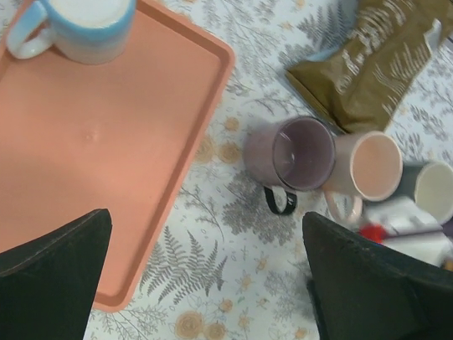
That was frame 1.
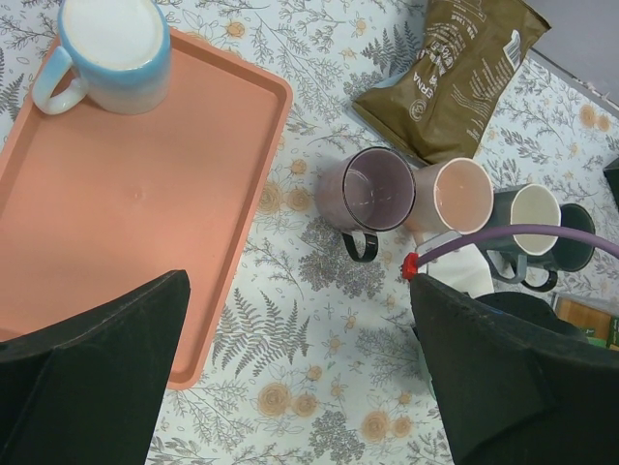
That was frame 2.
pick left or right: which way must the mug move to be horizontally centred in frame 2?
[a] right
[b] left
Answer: [a]
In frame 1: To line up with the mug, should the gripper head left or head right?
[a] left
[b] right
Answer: [a]
